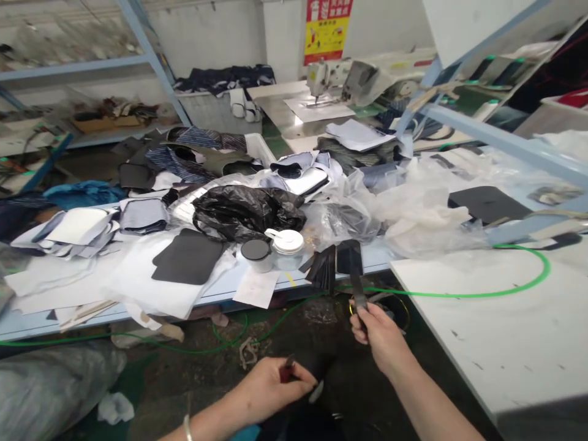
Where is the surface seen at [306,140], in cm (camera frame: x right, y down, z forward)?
(5.8, -54.7, 102.2)

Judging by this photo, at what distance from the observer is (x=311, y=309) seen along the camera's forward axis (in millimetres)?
1162

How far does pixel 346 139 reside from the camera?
63.3 cm

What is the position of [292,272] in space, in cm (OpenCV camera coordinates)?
(-0.6, 20.6, 58.3)

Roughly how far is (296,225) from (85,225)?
26.05 inches

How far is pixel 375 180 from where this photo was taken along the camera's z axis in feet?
2.220

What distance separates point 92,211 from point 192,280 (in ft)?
1.529

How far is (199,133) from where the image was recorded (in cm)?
101.8

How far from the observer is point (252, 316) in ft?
3.671

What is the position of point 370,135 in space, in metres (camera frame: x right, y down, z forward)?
(0.233, -0.353, 0.653)

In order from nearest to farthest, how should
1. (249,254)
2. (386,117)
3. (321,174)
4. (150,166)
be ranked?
(249,254) → (321,174) → (150,166) → (386,117)

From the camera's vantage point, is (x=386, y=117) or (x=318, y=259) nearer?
(x=318, y=259)

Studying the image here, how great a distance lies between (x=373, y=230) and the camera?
0.629 meters

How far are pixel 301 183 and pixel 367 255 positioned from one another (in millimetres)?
360

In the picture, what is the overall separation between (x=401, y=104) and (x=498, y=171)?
556mm

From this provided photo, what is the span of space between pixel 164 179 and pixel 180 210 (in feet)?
1.254

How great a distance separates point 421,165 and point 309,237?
59.4cm

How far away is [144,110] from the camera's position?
8.106ft

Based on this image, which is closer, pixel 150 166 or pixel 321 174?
pixel 321 174

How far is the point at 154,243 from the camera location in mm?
612

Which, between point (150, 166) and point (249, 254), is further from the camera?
point (150, 166)

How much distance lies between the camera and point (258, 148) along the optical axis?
114.3 centimetres

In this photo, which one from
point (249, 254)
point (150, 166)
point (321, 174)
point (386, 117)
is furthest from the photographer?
point (386, 117)
